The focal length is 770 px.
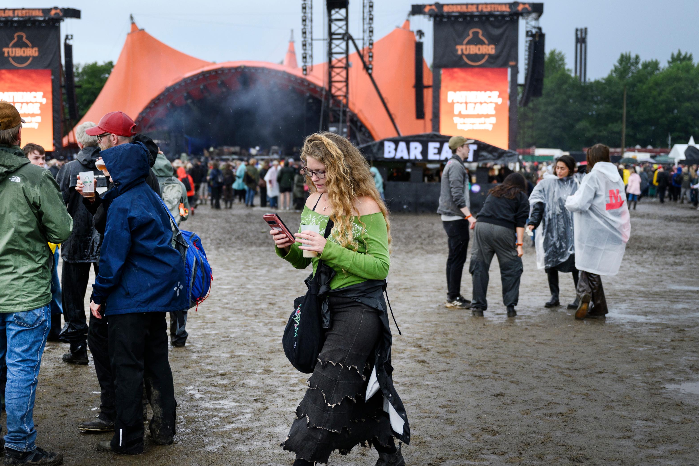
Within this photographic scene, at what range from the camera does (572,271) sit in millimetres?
8422

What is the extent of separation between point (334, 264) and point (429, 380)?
2456 mm

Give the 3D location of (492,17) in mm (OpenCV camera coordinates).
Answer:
(5243, -7915, 28370)

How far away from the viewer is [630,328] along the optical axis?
7211mm

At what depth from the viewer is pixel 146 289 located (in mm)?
3759

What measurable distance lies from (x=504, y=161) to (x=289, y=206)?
288 inches

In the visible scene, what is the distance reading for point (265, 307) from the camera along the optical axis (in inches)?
320

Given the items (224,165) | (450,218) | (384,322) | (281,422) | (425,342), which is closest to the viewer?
(384,322)

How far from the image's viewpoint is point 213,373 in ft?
18.0

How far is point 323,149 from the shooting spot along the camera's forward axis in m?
3.33

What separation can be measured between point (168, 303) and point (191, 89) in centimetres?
3284

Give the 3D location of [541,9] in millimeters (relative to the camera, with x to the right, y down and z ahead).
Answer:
(6990, -8103, 28128)

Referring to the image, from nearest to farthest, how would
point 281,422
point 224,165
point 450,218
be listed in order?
point 281,422 → point 450,218 → point 224,165

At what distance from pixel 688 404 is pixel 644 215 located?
2125 cm

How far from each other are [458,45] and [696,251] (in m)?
16.3

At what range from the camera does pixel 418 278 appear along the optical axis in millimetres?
10419

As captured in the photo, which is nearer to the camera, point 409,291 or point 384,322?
point 384,322

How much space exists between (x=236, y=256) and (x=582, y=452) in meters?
9.31

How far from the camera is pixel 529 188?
62.6 feet

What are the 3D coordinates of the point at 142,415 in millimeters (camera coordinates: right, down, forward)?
(-1069, 940, 3919)

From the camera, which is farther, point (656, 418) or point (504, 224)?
point (504, 224)

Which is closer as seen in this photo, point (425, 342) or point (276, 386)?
point (276, 386)

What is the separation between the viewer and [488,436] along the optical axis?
4.25m
